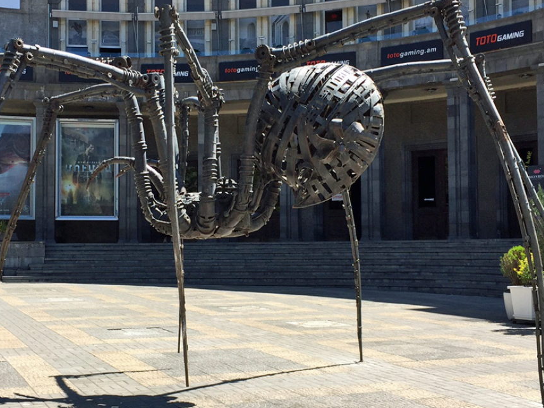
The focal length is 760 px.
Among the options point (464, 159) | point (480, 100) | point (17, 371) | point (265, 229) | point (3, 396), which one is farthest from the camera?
point (265, 229)

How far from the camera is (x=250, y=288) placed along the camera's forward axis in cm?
2454

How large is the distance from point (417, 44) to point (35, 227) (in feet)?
59.1

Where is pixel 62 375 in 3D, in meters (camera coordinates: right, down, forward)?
(-2.37, 1.94, 8.51)

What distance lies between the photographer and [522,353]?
35.3 feet

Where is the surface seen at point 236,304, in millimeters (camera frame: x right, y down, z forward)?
(-867, 2434, 18396)

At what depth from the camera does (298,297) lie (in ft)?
68.7

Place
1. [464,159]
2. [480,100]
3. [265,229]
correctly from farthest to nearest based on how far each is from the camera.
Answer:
1. [265,229]
2. [464,159]
3. [480,100]

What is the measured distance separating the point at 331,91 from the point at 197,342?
5.59 m

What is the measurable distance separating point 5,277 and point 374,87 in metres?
22.7

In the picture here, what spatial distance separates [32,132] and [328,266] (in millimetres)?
14963

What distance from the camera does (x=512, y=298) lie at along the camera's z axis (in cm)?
1517

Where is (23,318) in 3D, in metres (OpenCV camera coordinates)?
(-4.87, 2.25, 14.70)

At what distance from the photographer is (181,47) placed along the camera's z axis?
24.9ft

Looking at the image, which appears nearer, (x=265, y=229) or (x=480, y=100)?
(x=480, y=100)

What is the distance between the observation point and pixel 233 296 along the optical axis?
2109 cm

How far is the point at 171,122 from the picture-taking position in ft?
23.6

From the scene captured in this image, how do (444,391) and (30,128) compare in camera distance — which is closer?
(444,391)

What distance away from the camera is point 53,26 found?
35.6 meters

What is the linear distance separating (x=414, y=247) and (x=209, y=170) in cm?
2106

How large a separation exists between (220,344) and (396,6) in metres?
26.5

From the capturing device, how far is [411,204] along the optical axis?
35969 millimetres

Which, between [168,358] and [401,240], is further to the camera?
[401,240]
